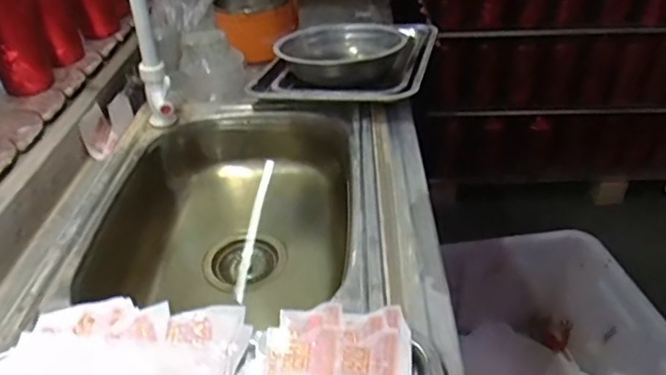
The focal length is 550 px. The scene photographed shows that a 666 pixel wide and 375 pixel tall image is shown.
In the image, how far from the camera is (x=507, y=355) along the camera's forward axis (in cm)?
126.4

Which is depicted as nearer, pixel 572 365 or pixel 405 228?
pixel 405 228

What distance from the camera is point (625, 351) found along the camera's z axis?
1107 mm

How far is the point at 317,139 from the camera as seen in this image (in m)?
0.811

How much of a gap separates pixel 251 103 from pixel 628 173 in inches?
52.79

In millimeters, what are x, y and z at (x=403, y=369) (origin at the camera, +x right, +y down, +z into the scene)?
(56, 144, 440)

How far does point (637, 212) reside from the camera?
177.4 cm

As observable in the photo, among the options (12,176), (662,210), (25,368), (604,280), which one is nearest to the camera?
(25,368)

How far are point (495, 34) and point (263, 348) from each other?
4.017 ft

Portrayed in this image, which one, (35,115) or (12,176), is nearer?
(12,176)

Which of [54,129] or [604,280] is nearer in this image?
[54,129]

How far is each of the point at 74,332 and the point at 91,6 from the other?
79.7 centimetres

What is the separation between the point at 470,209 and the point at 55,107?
1.297 m

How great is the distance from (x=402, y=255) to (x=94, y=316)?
0.962 feet

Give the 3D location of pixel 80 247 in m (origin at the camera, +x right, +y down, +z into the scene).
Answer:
(-0.279, 0.066, 0.612)

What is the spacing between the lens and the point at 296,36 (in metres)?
0.911

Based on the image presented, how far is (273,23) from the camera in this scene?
0.961 metres

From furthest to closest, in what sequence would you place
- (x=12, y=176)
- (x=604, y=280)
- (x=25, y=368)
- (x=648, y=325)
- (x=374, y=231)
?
(x=604, y=280) > (x=648, y=325) > (x=12, y=176) > (x=374, y=231) > (x=25, y=368)

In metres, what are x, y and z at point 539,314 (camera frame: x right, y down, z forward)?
(0.489, 0.301, 1.313)

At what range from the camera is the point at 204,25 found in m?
1.000

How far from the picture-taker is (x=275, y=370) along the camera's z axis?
1.461 feet

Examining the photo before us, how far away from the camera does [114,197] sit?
0.687 metres

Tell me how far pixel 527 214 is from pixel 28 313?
156.2 cm
